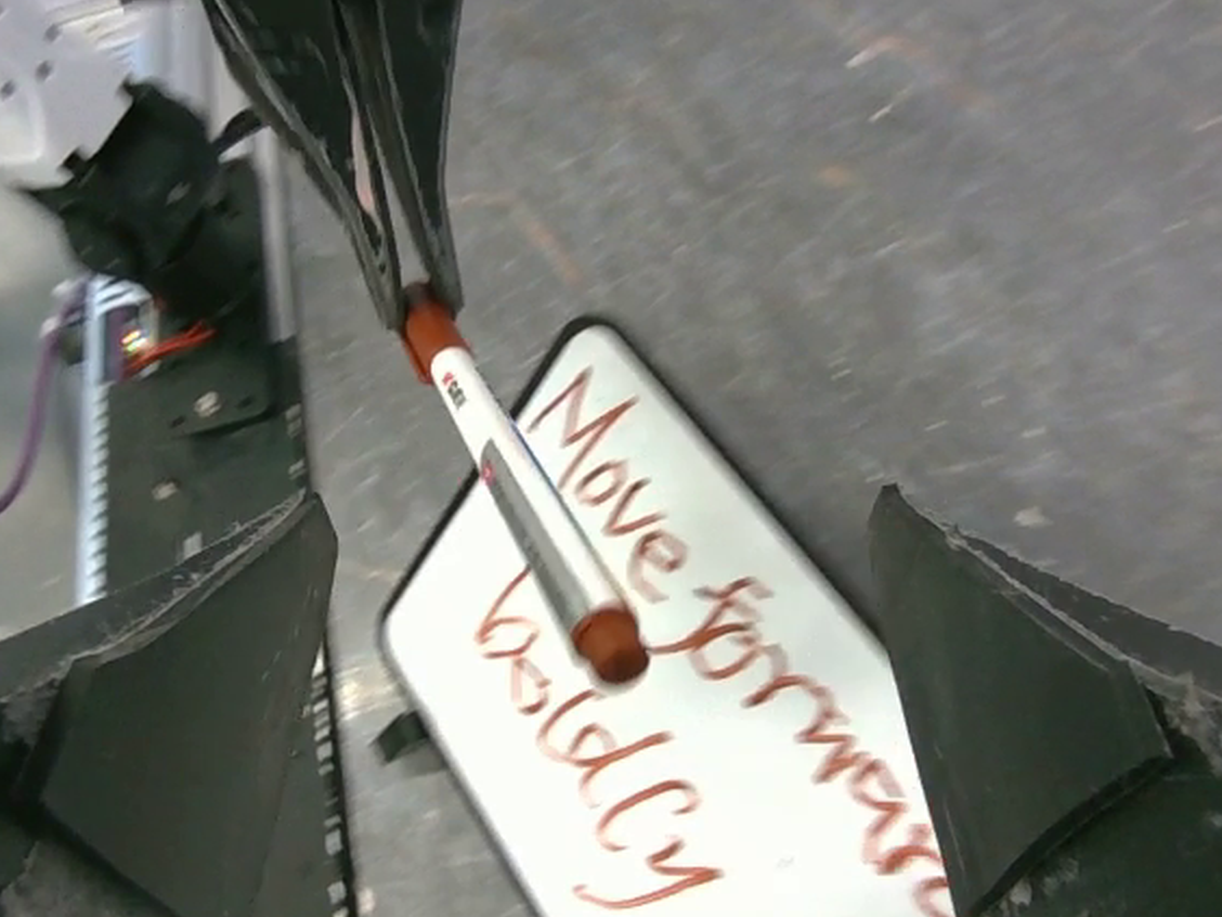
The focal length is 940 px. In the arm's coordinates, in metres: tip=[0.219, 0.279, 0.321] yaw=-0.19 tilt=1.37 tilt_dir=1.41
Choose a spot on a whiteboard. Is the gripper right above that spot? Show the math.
Whiteboard: at (696, 798)
Spot straight below the gripper: (673, 725)
Error right in the picture: about 0.008 m
Error up in the picture: about -0.024 m
Picture right, in the arm's axes = (cos(yaw), sin(yaw)) = (cos(-0.19), sin(-0.19)) = (0.982, -0.189)
Picture up, in the arm's axes = (-sin(yaw), cos(yaw)) = (0.189, 0.982)
Move = error right * picture right + error up * picture up = 0.008 * (0.982, -0.189) + (-0.024) * (0.189, 0.982) = (0.003, -0.025) m
New position = tip + move = (0.219, 0.279) + (0.003, -0.025) = (0.222, 0.254) m
Distance to move = sqrt(0.003^2 + (-0.025)^2) = 0.025 m
Lined up (within 0.02 m)? 0.025 >= 0.02, so no
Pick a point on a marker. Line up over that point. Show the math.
Marker: at (594, 614)
Spot straight below the gripper: (673, 725)
Error right in the picture: about 0.000 m
Error up in the picture: about -0.018 m, after correcting for the viewing angle (in raw pixels, the point is above the landing spot)
Picture right, in the arm's axes = (cos(yaw), sin(yaw)) = (cos(-0.19), sin(-0.19)) = (0.982, -0.189)
Picture up, in the arm's axes = (-sin(yaw), cos(yaw)) = (0.189, 0.982)
Move = error right * picture right + error up * picture up = 0.000 * (0.982, -0.189) + (-0.018) * (0.189, 0.982) = (-0.003, -0.018) m
New position = tip + move = (0.219, 0.279) + (-0.003, -0.018) = (0.216, 0.261) m
Distance to move = sqrt((-0.003)^2 + (-0.018)^2) = 0.018 m
Lined up before the move (within 0.02 m)? 0.018 < 0.02, so yes
